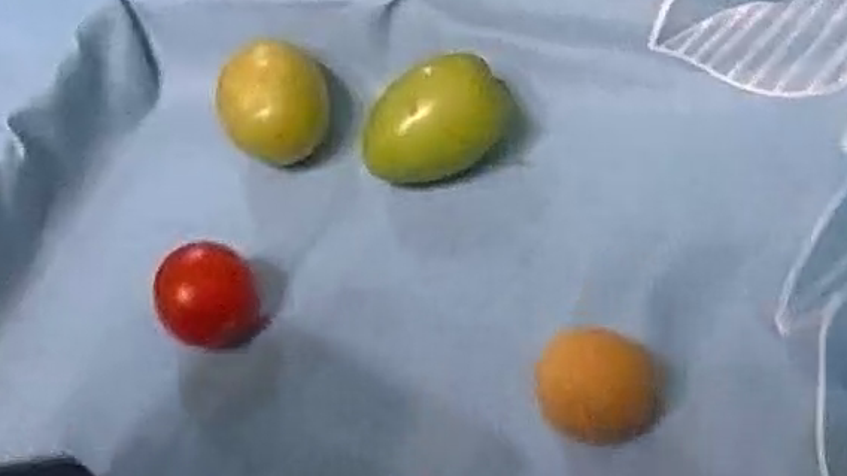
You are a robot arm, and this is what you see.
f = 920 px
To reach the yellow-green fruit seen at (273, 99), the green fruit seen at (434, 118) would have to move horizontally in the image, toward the left.
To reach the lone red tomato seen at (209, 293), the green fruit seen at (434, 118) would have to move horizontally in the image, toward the left.
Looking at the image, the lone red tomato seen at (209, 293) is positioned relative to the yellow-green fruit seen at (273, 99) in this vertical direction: down.
